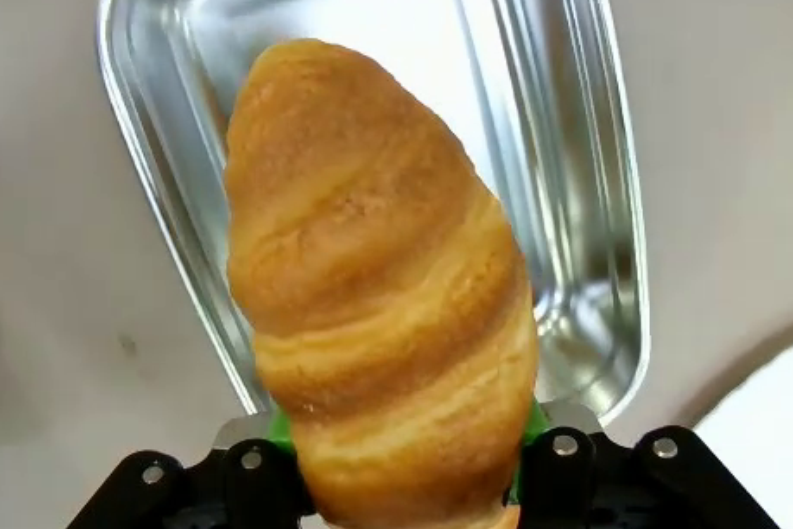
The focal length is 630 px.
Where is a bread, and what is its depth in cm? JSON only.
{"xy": [380, 279], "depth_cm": 10.0}
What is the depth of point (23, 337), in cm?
22.0
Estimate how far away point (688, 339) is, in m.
0.265
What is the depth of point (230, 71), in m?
0.194
